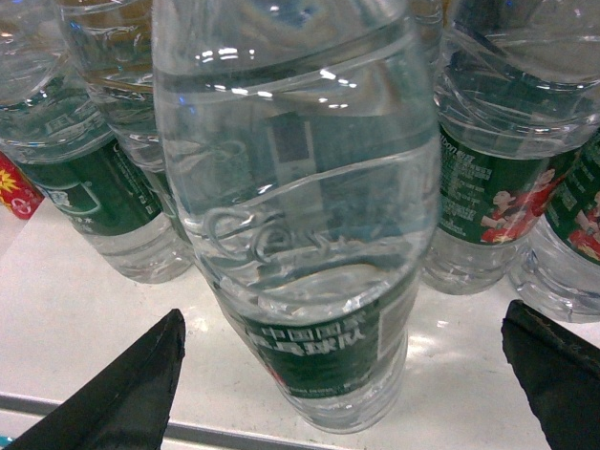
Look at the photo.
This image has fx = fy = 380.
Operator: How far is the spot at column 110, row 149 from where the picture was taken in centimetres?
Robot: Somewhere near 17.7 cm.
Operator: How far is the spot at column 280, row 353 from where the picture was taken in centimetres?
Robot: Somewhere near 8.5 cm.
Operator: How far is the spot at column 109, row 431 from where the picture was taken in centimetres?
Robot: Somewhere near 6.7 cm.
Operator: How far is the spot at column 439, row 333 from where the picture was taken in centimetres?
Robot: Somewhere near 21.9 cm.
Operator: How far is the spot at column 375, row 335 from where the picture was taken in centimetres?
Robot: Somewhere near 8.9 cm.
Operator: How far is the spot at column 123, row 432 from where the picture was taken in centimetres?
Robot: Somewhere near 7.1 cm.
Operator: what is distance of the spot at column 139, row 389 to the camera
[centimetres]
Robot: The camera is 7.6 cm from the spot at column 139, row 389.
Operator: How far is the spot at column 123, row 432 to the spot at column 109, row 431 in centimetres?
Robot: The distance is about 0.5 cm.
